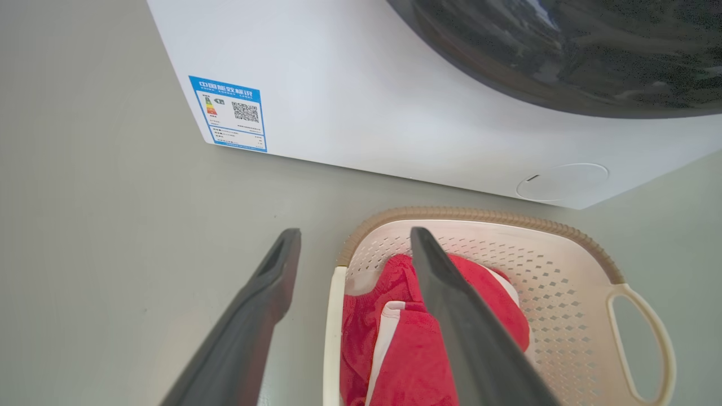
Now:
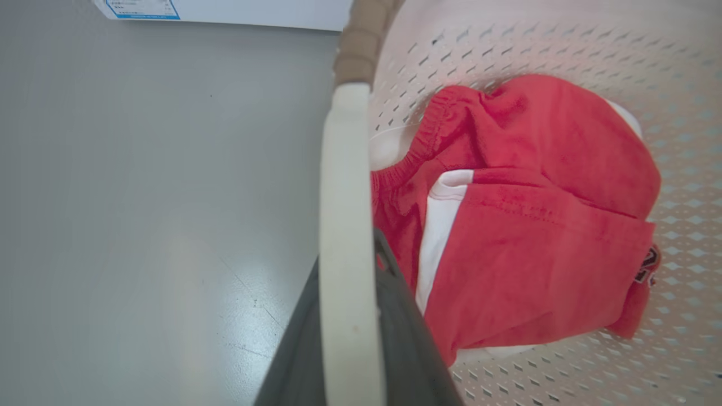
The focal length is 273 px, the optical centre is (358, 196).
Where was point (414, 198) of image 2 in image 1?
moved
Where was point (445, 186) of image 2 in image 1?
moved
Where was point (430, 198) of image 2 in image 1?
moved
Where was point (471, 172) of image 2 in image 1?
moved
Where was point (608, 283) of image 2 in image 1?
out of view
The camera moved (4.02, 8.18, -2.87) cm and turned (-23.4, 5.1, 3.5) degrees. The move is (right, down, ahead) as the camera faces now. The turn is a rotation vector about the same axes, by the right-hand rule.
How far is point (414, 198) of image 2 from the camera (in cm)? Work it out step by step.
Match in image 1: it moved, so can't triangulate
Estimated depth: about 15.1 cm
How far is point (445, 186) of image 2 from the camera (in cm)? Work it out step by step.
Match in image 1: it moved, so can't triangulate
Estimated depth: about 14.5 cm
